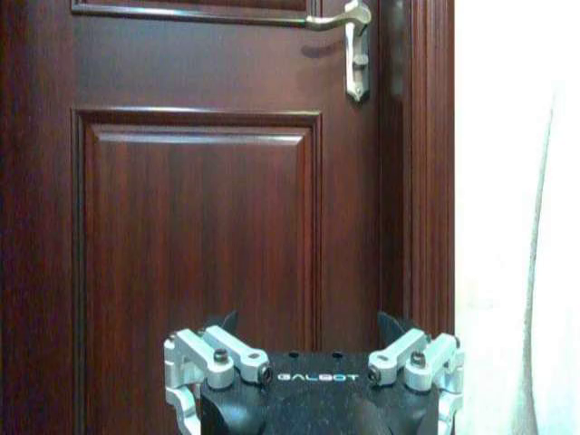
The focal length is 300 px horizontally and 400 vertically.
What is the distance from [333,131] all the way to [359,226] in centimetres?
14.2

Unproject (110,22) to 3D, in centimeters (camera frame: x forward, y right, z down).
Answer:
(50.5, -32.1, -26.0)

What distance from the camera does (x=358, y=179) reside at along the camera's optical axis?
1.819 ft

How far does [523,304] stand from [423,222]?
209mm

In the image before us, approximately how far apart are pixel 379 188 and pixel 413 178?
0.094 meters

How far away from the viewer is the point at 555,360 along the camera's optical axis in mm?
492

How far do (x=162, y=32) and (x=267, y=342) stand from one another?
457 millimetres

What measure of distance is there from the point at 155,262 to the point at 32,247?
7.81 inches

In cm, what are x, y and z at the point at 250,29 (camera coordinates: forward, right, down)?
(53.0, -8.0, -26.1)

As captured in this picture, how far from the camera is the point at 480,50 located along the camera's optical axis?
47.5cm

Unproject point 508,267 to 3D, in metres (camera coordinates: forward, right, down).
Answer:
(0.485, 0.356, 0.058)

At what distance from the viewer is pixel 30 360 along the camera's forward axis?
49.1 centimetres

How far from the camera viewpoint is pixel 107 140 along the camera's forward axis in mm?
506

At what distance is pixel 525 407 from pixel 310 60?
0.581m

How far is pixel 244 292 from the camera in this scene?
0.538m

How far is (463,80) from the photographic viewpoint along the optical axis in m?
0.473

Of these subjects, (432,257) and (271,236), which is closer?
(432,257)

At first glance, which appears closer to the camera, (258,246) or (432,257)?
(432,257)

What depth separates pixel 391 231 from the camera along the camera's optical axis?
1.711 ft

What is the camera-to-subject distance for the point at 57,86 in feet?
1.623
